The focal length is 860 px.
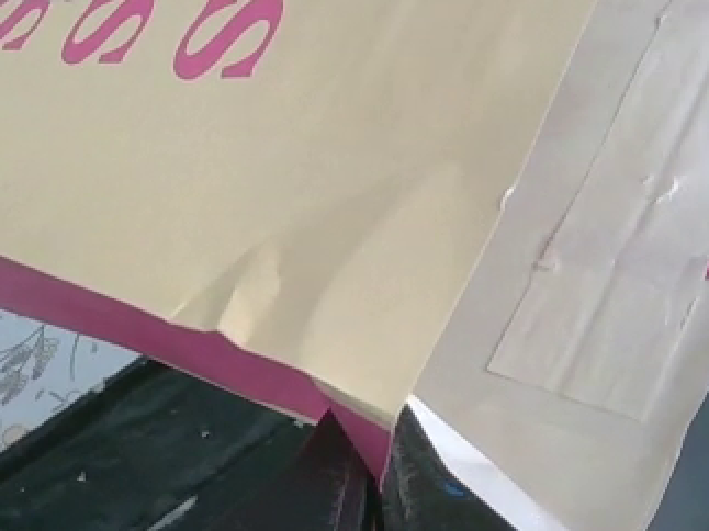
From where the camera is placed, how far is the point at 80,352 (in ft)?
1.249

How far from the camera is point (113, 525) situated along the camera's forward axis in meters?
0.403

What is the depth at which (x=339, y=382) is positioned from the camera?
0.349 ft

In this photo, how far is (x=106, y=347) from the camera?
1.260 ft

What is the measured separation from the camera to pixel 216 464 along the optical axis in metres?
0.424

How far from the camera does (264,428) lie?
43.4 cm

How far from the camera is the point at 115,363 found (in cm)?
38.7
